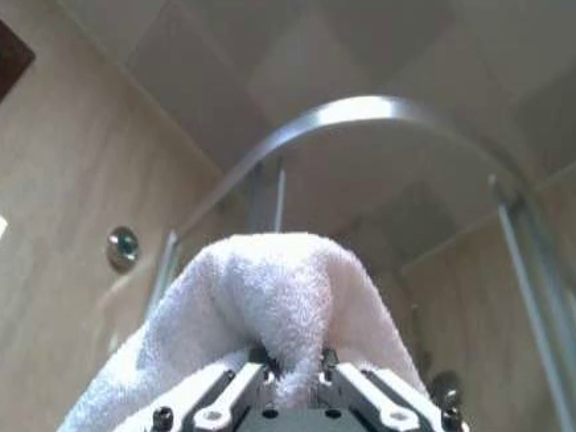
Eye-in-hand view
**Which one is more distant from the lens: the spot at (x=430, y=1) or the towel located at (x=266, y=286)?
[A] the spot at (x=430, y=1) [B] the towel located at (x=266, y=286)**
A

**Can you tell how far the spot at (x=382, y=50) is from the camera?
[A] 3.1 feet [B] 4.4 feet**
B

**i need the depth for the spot at (x=52, y=94)
[A] 13.0 feet [B] 7.2 feet [C] 23.8 feet [D] 3.9 feet**
D

**What's the distance from my viewpoint to the spot at (x=490, y=50)?
[A] 6.5 feet [B] 9.6 feet [C] 4.4 feet**
C

**Which has the larger depth value, the spot at (x=575, y=149) or the spot at (x=12, y=363)?
[A] the spot at (x=12, y=363) [B] the spot at (x=575, y=149)**
B

**need distance the spot at (x=12, y=363) to the towel located at (x=266, y=286)
[A] 4.6 feet [B] 3.0 feet [C] 2.0 feet [D] 6.8 feet**
B

